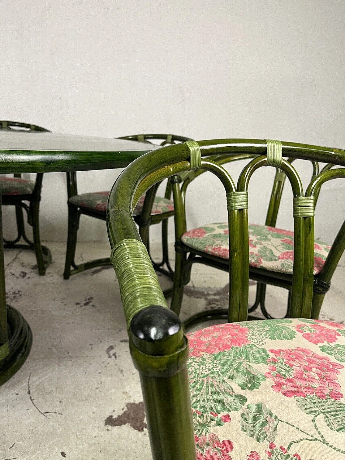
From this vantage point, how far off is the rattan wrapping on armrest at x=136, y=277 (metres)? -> The camera is 0.81 m from the rattan wrapping on armrest at x=136, y=277.
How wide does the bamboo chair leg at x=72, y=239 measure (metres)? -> Looks like 0.04 m.
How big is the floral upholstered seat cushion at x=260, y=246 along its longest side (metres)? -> Approximately 0.49 m.
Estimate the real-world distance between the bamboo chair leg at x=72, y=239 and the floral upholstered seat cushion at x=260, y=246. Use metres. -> Around 0.93 m.
